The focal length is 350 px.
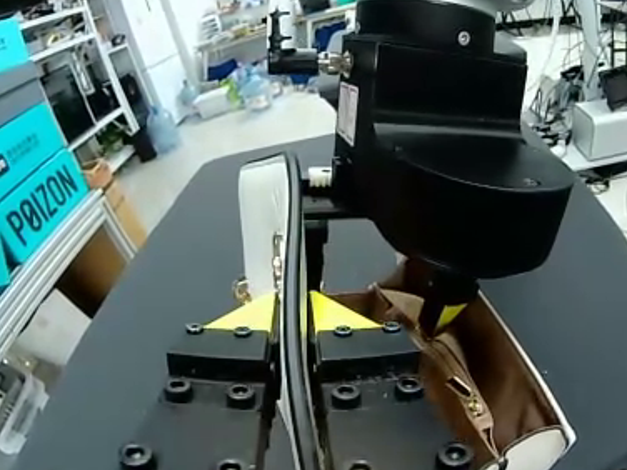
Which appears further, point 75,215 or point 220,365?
point 75,215

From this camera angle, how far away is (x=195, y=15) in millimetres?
4126

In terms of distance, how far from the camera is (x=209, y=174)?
0.747m

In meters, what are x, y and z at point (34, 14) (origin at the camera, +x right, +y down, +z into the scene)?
(-2.574, -1.877, 1.976)

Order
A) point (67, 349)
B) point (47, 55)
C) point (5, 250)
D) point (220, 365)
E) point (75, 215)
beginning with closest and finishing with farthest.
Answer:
1. point (220, 365)
2. point (5, 250)
3. point (75, 215)
4. point (67, 349)
5. point (47, 55)

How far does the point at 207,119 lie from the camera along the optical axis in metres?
4.067

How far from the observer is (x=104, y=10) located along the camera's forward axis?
112.39 inches

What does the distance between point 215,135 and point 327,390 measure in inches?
146.91

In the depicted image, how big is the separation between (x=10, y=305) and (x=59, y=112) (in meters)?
2.827

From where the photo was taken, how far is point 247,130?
3.362m

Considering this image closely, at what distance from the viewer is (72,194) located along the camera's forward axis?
2.772 feet

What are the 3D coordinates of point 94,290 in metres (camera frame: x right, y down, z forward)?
(-0.777, 0.236, 1.091)

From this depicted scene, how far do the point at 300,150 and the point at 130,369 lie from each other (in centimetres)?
52.1

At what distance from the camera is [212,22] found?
417.6cm

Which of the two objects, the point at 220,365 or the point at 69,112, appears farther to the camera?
the point at 69,112

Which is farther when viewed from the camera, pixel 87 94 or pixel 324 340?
pixel 87 94

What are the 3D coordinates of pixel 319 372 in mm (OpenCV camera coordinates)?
(2, 34, 81)

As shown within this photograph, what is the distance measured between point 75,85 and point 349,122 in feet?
11.983

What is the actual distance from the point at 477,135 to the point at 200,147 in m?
3.537

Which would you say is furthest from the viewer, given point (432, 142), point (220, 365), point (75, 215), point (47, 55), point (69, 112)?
point (69, 112)

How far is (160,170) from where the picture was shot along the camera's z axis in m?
3.140

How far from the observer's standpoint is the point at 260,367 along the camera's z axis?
8.0 centimetres

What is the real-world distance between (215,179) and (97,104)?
3.196 m
